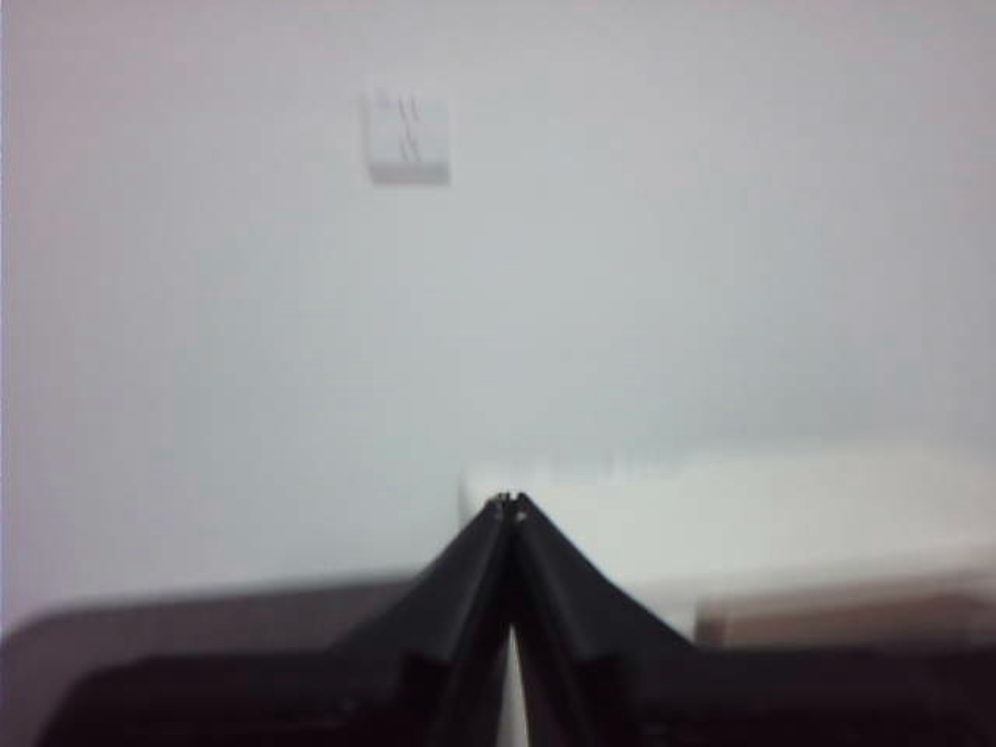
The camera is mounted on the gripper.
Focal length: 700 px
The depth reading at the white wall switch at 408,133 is seventy-two centimetres.
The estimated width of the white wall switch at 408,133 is eight centimetres.
